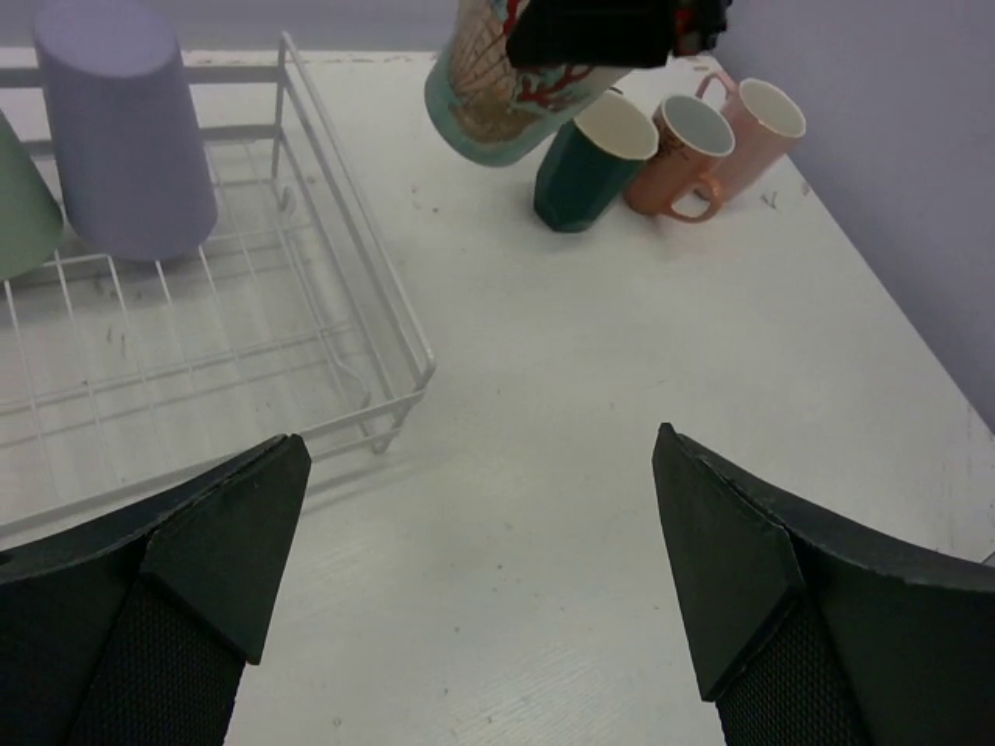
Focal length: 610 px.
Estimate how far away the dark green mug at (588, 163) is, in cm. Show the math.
Real span ≈ 12.4 cm
Edges: (542, 216), (636, 109)
Span in pixels = √((636 − 542)² + (216 − 109)²) = 142 px
Distance from the camera = focal length × real span ÷ span in pixels = 610 × 12.4 ÷ 142 = 53.3 cm
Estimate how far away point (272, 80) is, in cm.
41.6
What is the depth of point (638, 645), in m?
0.422
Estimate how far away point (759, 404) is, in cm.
57.3
